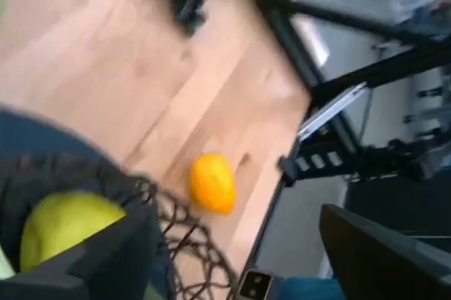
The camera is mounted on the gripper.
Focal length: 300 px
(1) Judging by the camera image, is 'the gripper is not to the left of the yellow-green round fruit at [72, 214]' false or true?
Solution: true
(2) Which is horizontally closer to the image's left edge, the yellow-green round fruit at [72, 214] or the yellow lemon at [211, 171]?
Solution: the yellow-green round fruit
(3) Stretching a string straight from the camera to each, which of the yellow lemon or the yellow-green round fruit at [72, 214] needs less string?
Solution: the yellow-green round fruit
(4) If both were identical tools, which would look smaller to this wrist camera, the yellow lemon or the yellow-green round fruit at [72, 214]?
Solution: the yellow lemon
